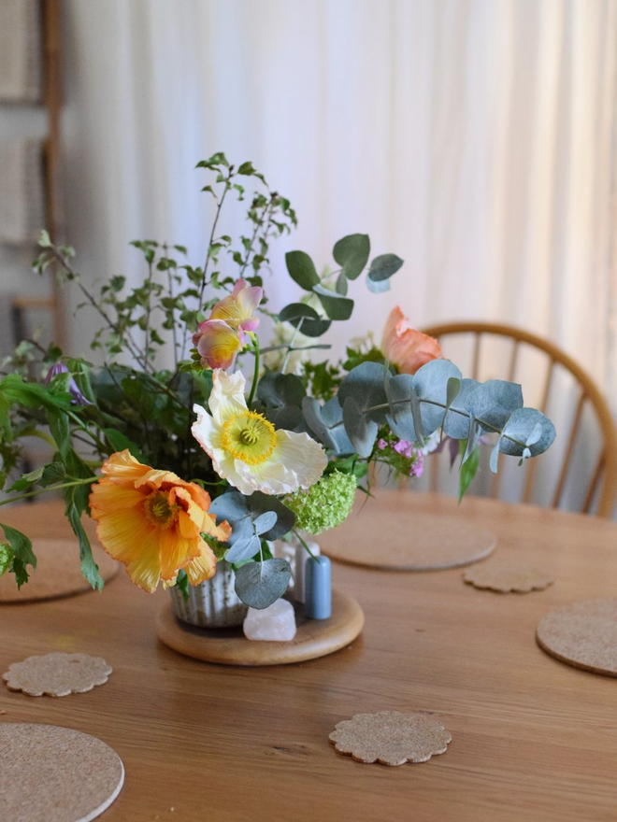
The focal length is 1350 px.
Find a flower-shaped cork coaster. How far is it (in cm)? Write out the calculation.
Location: (390, 738)
Endpoints: (329, 737), (451, 738)
Apparent size = √((451 − 329)² + (738 − 737)²) = 122 px
Real size ≈ 10.6 cm
Depth = focal length × real size / apparent size = 1350 × 10.6 / 122 = 117.3 cm
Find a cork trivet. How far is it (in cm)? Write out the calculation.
Location: (406, 541)
Endpoints: (318, 537), (494, 543)
Apparent size = √((494 − 318)² + (543 − 537)²) = 176 px
Real size ≈ 21.7 cm
Depth = focal length × real size / apparent size = 1350 × 21.7 / 176 = 166.4 cm
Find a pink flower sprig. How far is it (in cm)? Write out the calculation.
Location: (228, 327)
Endpoints: (204, 367), (253, 286)
Apparent size = √((253 − 204)² + (367 − 286)²) = 95 px
Real size ≈ 8.1 cm
Depth = focal length × real size / apparent size = 1350 × 8.1 / 95 = 115.1 cm
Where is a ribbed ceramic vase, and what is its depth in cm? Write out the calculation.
Location: (210, 602)
Endpoints: (173, 609), (237, 596)
Apparent size = √((237 − 173)² + (609 − 596)²) = 65 px
Real size ≈ 6.6 cm
Depth = focal length × real size / apparent size = 1350 × 6.6 / 65 = 137.1 cm
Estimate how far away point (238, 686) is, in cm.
127.0
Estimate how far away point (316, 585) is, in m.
1.369
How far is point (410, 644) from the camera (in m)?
1.358
